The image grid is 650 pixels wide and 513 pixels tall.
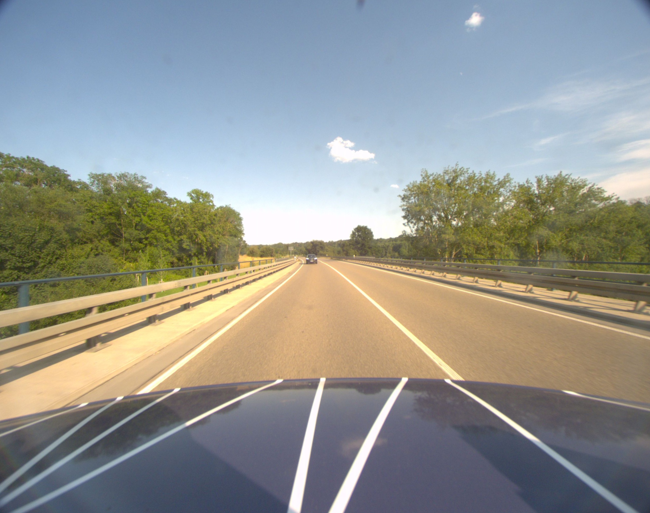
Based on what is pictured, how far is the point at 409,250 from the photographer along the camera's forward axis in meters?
49.3

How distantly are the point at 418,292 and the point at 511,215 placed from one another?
43.8m

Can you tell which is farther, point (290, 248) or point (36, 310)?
point (290, 248)

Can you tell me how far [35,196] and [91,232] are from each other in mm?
9028

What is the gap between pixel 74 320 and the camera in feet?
11.2

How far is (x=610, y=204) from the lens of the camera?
50971 millimetres

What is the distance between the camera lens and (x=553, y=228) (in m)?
49.9

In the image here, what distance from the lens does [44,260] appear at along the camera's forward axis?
1910 centimetres

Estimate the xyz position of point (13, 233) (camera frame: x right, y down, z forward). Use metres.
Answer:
(-22.96, -1.68, 17.72)

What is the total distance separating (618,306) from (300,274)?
1701cm

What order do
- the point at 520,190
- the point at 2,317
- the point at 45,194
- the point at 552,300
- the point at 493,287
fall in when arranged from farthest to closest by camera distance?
the point at 520,190 > the point at 45,194 > the point at 2,317 > the point at 493,287 > the point at 552,300

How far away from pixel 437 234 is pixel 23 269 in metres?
47.2

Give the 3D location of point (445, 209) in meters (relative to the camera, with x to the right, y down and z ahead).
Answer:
(19.14, -7.45, 38.81)

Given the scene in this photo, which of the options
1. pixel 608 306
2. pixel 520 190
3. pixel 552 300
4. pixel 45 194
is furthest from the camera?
pixel 520 190

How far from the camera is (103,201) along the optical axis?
4583 centimetres

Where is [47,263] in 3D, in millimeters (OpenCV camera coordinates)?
(-22123, 591, 19161)

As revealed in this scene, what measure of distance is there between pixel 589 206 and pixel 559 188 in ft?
30.9

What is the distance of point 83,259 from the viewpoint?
2161cm

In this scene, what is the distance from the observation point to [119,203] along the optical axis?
44495 mm

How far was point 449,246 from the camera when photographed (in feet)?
132

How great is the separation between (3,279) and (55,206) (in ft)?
91.9

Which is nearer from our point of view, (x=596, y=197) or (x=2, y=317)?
(x=2, y=317)
